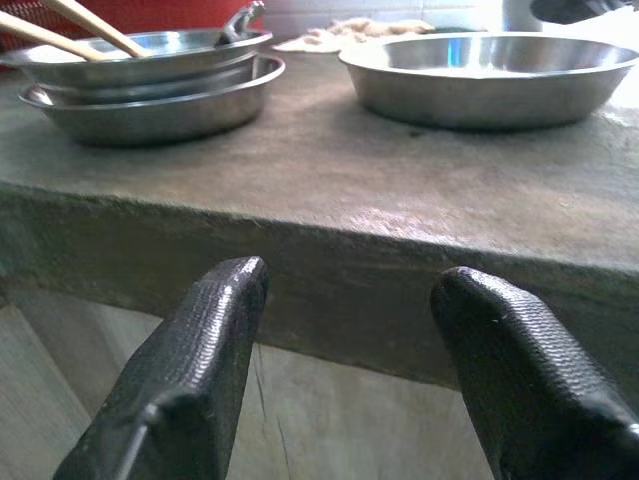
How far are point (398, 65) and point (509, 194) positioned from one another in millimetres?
204

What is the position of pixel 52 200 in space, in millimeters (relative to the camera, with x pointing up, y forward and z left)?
(19, 201, 136)

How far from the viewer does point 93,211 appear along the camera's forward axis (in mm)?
194

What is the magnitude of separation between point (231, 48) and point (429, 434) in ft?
0.815

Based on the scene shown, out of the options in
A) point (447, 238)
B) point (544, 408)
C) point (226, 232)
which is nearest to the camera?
point (544, 408)

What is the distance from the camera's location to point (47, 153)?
24.3cm

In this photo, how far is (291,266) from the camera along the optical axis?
0.549 feet

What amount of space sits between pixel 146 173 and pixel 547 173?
0.194 m

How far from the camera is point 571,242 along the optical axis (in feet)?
0.447

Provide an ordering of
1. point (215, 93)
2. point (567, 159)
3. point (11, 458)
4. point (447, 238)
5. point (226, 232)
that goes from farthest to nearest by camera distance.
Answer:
point (11, 458)
point (215, 93)
point (567, 159)
point (226, 232)
point (447, 238)

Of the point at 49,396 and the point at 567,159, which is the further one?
the point at 49,396

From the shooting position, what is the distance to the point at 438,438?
0.239 meters

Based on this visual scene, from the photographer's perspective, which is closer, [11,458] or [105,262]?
[105,262]

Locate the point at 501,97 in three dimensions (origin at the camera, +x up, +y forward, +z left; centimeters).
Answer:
(7.0, 20.0, -8.7)

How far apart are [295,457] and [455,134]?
0.265 metres

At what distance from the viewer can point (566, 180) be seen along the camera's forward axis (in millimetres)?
176

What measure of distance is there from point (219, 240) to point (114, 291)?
94mm

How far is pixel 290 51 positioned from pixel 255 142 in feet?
1.203

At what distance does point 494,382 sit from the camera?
72mm

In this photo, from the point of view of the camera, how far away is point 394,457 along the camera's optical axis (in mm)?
268

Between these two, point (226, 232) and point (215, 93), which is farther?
point (215, 93)

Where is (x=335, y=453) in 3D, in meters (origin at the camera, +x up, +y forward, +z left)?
(-0.154, 0.291, -0.008)

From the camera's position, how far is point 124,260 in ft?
0.675
